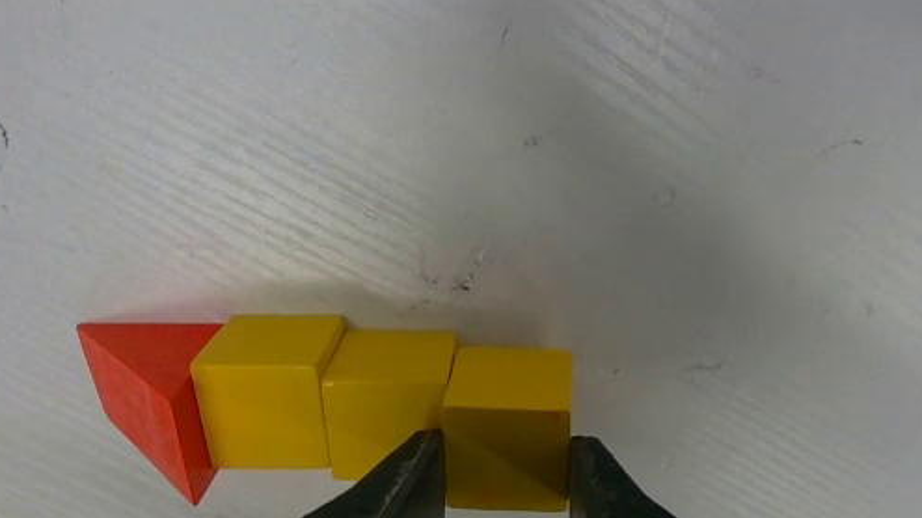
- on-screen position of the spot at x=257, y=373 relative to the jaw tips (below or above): Above
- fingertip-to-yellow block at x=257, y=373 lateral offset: Left by 4.8 cm
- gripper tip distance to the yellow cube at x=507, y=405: 1.4 cm
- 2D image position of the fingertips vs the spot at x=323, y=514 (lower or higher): Higher
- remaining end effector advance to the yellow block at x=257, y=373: 0.6 cm
